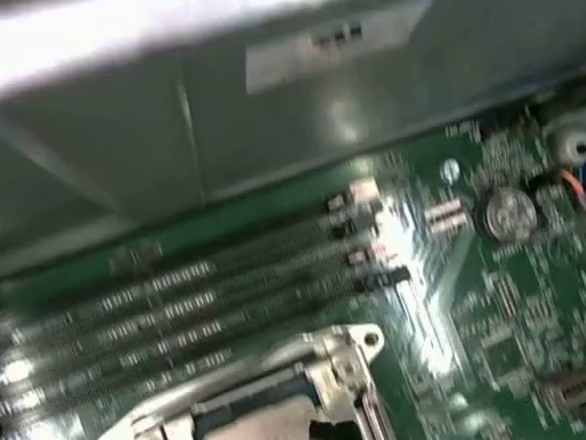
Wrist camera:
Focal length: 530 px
Q: Tell me: pixel column 203, row 242 or pixel column 134, row 97, which is nearer the camera?
A: Looks like pixel column 134, row 97.
Q: Find the distance between the cover at column 336, row 348 and the camera. Give it in cm.
A: Around 18.1 cm.
Q: Kindly provide the distance between pixel column 64, row 249 and the cover at column 336, row 348. Give it in cm.
A: Best guess: 9.7 cm.
Q: Compute the norm of the vector from pixel column 517, row 23 to pixel column 60, row 202. Give it in cm.
A: They're about 10.9 cm apart.
